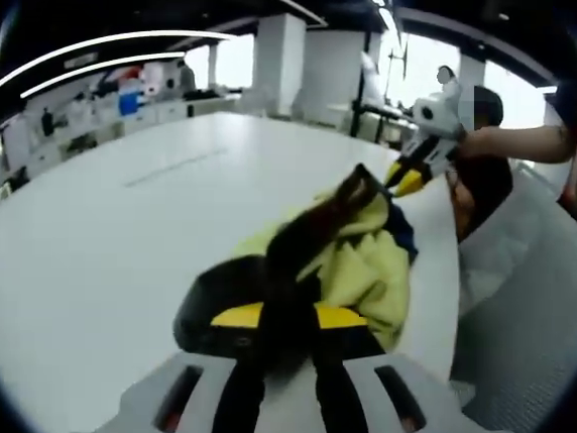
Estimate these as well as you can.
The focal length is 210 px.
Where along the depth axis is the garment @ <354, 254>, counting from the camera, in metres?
roughly 0.187 m
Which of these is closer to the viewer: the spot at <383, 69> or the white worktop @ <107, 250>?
the white worktop @ <107, 250>
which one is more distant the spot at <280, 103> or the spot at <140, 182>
the spot at <280, 103>
